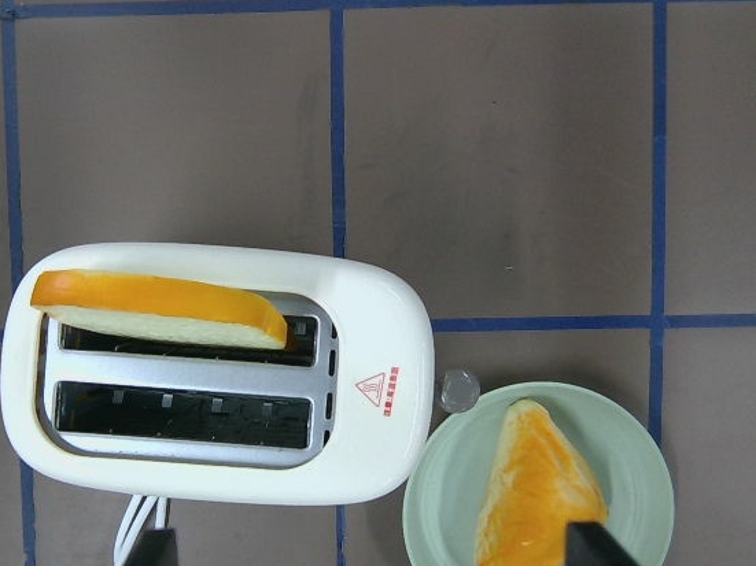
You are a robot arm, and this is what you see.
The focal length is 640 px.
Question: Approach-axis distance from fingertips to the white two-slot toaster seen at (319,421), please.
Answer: 16.4 centimetres

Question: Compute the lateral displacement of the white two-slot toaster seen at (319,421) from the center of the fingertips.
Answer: 1.3 centimetres left

